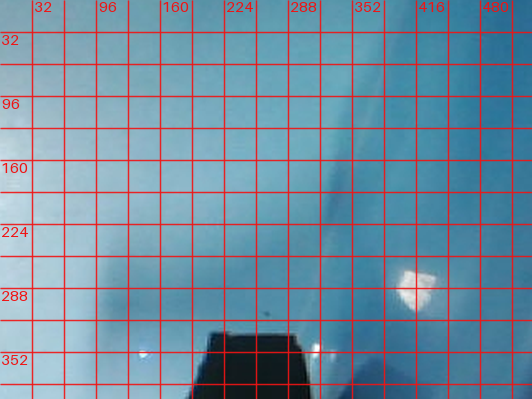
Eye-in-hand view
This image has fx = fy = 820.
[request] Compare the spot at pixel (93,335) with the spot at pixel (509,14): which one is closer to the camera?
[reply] the spot at pixel (509,14)
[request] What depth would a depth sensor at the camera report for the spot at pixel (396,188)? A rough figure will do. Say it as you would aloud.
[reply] ten centimetres
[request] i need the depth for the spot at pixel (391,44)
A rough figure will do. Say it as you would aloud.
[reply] thirteen centimetres
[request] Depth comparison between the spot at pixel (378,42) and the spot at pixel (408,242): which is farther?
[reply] the spot at pixel (378,42)
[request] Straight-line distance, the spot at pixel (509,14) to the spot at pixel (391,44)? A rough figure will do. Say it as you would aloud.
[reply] five centimetres
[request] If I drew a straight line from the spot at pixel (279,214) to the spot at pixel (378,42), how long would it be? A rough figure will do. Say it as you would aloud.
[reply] four centimetres
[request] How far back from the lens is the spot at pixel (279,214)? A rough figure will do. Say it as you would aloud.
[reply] fifteen centimetres
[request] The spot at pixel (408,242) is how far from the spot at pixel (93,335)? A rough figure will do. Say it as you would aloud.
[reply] eight centimetres
